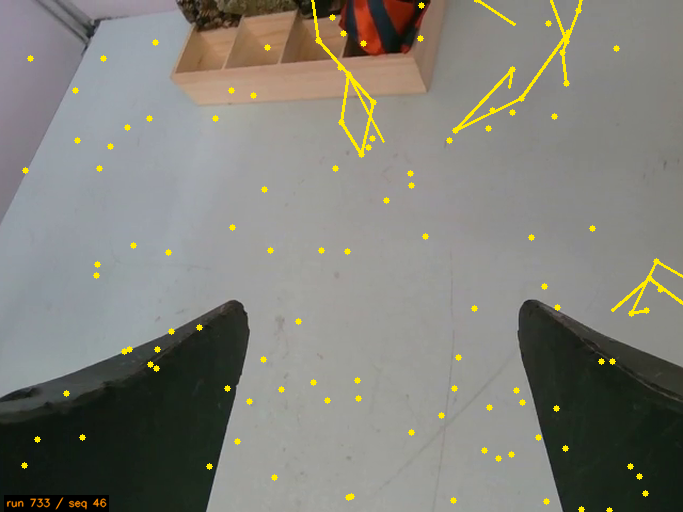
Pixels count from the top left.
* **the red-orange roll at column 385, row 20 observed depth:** 0.419 meters.
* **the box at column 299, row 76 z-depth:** 0.505 meters.
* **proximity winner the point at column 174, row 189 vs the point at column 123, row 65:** The point at column 174, row 189.
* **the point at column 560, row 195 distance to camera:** 0.381 meters.
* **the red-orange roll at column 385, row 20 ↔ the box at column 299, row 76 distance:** 0.124 meters.
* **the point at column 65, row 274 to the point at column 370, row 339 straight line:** 0.418 meters.
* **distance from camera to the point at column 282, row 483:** 0.392 meters.
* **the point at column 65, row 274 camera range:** 0.599 meters.
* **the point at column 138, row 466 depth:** 0.088 meters.
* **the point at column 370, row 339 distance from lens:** 0.406 meters.
